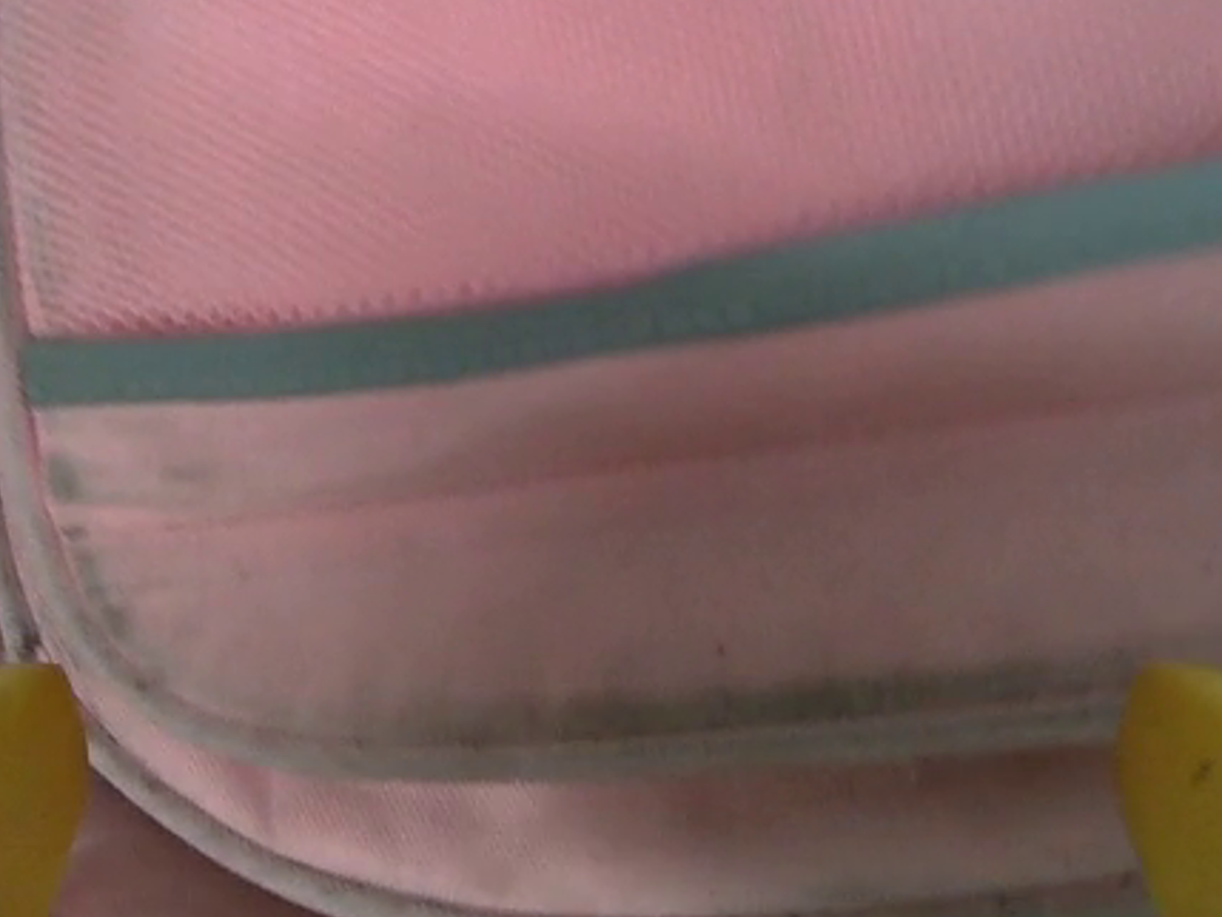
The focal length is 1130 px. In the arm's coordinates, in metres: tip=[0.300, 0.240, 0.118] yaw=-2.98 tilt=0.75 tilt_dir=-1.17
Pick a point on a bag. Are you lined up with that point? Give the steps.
Bag: pixel (656, 209)
Spot straight below the gripper: (663, 695)
Gap right in the image ≈ 0.000 m
Gap up in the image ≈ 0.057 m
Image right, in the arm's axes = (cos(yaw), sin(yaw)) = (cos(-2.98), sin(-2.98)) = (-0.987, -0.161)
Image up, in the arm's axes = (-sin(yaw), cos(yaw)) = (0.161, -0.987)
Move = gap right × image right + gap up × image up = 0.000 × (-0.987, -0.161) + 0.057 × (0.161, -0.987) = (0.009, -0.056) m
Goal = tip + move = (0.300, 0.240) + (0.009, -0.056) = (0.309, 0.184) m
Distance to move = √(0.009² + (-0.056)²) = 0.057 m
Lined up (within 0.02 m)? 0.057 ≥ 0.02, so no
